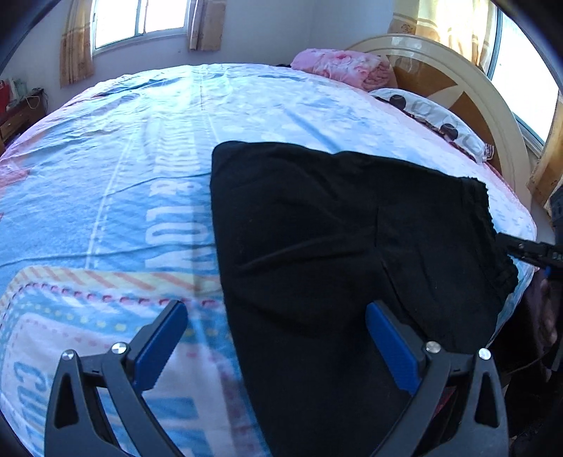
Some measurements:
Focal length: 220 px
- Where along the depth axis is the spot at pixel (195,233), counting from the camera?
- 14.2 cm
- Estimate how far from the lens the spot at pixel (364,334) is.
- 10.3 cm
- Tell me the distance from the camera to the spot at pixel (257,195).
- 14.4 cm
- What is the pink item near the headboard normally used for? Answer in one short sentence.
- It looks like a pillow, which is normally used to rest your head on.
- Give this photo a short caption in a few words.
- Black garment laid on a bed
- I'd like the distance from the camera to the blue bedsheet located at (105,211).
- 14.1 cm
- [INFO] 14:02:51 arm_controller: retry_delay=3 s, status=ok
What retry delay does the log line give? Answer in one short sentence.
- The retry delay is 3 s.
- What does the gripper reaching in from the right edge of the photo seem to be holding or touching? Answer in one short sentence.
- It seems to be holding the edge of the black garment.
